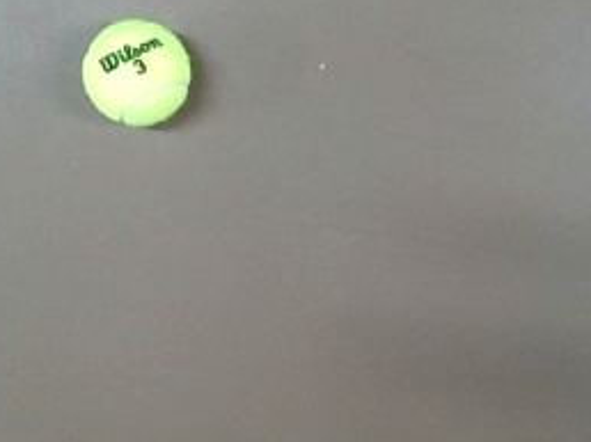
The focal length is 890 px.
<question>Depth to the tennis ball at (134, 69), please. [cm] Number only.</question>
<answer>55.2</answer>
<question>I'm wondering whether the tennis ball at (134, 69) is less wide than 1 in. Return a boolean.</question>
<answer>false</answer>
